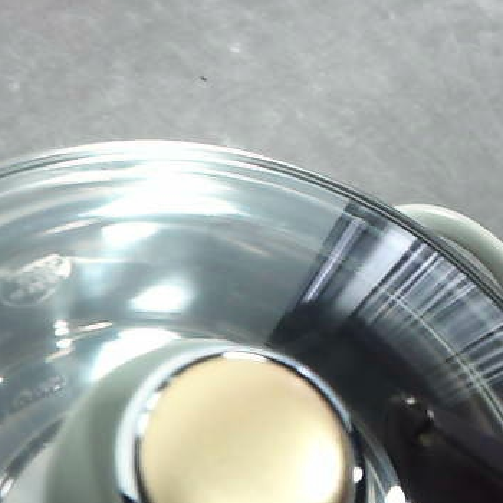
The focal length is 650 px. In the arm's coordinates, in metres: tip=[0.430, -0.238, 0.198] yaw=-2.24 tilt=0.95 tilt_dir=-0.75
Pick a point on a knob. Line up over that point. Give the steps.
Knob: at (245, 470)
Spot straight below the gripper: (168, 415)
Offset right in the picture ≈ 0.013 m
Offset up in the picture ≈ -0.014 m
Picture right, in the arm's axes = (cos(yaw), sin(yaw)) = (cos(-2.24), sin(-2.24)) = (-0.620, -0.784)
Picture up, in the arm's axes = (-sin(yaw), cos(yaw)) = (0.784, -0.620)
Move = offset right × picture right + offset up × picture up = 0.013 × (-0.620, -0.784) + (-0.014) × (0.784, -0.620) = (-0.019, -0.002) m
Target = tip + move = (0.430, -0.238) + (-0.019, -0.002) = (0.411, -0.240) m
Distance to move = √((-0.019)² + (-0.002)²) = 0.019 m
Already lined up (within 0.02 m)? 0.019 < 0.02, so yes
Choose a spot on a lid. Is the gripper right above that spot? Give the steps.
Lid: at (59, 285)
Spot straight below the gripper: (168, 415)
Offset right in the picture ≈ -0.031 m
Offset up in the picture ≈ 0.075 m
Picture right, in the arm's axes = (cos(yaw), sin(yaw)) = (cos(-2.24), sin(-2.24)) = (-0.620, -0.784)
Picture up, in the arm's axes = (-sin(yaw), cos(yaw)) = (0.784, -0.620)
Move = offset right × picture right + offset up × picture up = -0.031 × (-0.620, -0.784) + 0.075 × (0.784, -0.620) = (0.078, -0.022) m
Target = tip + move = (0.430, -0.238) + (0.078, -0.022) = (0.508, -0.260) m
Distance to move = √(0.078² + (-0.022)²) = 0.081 m
Lined up (within 0.02 m)? 0.081 ≥ 0.02, so no
